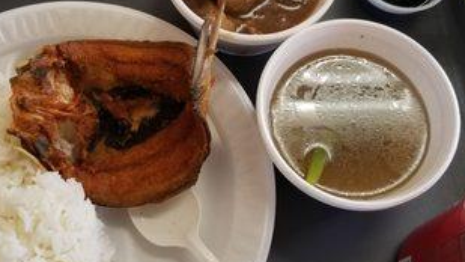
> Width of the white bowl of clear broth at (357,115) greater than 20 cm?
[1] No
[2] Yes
[1] No
